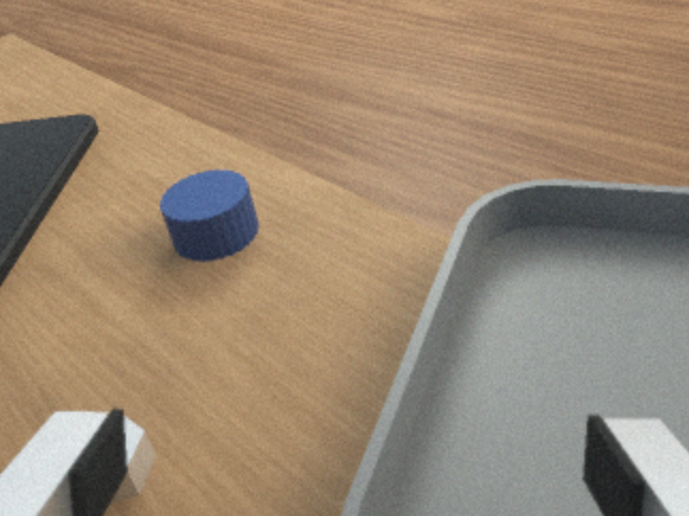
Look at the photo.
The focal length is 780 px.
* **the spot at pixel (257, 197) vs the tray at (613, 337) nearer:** tray at (613, 337)
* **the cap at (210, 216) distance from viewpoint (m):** 0.246
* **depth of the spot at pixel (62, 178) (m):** 0.308
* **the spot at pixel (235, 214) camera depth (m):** 0.251
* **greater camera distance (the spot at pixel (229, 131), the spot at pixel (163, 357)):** spot at pixel (229, 131)
